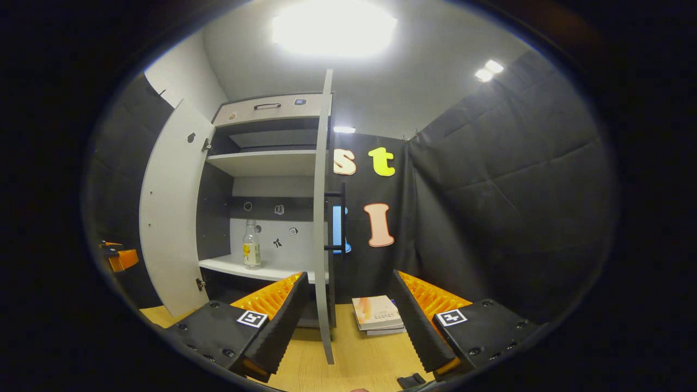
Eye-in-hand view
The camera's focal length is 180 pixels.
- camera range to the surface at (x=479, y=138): 0.677 m
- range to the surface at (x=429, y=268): 0.934 m
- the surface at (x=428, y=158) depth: 1.112 m
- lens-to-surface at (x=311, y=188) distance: 0.822 m
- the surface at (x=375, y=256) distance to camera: 1.022 m
